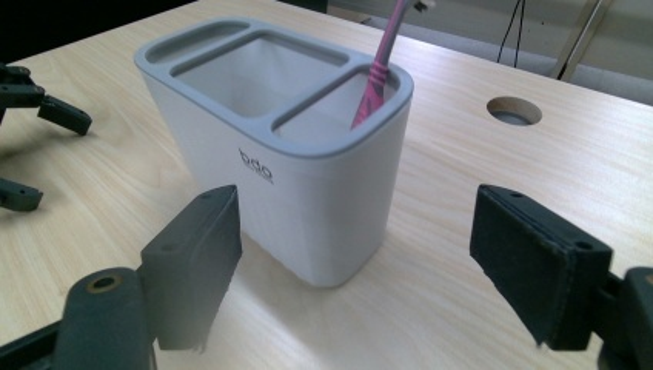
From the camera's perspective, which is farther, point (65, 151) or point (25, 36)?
point (25, 36)

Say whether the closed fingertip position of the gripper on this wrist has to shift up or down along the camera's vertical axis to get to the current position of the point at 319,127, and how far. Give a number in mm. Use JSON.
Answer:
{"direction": "up", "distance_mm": 44}

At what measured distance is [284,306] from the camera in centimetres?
19.7

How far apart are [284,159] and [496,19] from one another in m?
1.468

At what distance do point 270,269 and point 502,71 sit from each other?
0.336 meters

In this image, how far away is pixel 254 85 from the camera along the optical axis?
9.10 inches

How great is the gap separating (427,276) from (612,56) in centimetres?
136.7

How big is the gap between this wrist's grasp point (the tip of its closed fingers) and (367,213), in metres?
0.060

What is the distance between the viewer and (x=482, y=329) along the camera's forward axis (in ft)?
0.600

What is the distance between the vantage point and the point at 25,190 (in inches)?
9.64

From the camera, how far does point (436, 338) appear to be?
181mm

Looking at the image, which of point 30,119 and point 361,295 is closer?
point 361,295

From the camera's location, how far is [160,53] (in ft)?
0.646

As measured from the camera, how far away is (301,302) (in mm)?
198

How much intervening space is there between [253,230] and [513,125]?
0.252 metres

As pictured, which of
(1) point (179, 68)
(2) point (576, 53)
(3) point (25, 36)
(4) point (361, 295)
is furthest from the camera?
(2) point (576, 53)

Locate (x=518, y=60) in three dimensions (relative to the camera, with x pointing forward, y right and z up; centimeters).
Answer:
(135.5, 78.4, 50.3)

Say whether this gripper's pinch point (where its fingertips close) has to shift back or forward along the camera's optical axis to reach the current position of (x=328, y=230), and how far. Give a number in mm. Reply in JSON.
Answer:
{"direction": "forward", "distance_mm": 44}

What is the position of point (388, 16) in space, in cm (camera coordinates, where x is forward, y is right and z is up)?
(156.8, 29.6, 79.1)

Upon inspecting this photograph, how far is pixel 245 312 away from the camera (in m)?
0.195

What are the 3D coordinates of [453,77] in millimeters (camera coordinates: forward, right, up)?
(370, 142, 118)

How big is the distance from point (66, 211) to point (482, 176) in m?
0.327

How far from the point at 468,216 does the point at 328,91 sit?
145 millimetres

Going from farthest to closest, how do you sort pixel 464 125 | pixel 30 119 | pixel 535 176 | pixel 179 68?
pixel 30 119 > pixel 464 125 > pixel 535 176 > pixel 179 68

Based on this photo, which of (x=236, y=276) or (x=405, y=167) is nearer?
(x=236, y=276)

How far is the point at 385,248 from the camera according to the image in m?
0.221

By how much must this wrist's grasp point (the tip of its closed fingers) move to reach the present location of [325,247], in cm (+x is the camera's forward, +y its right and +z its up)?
(5.4, -0.9, -2.5)
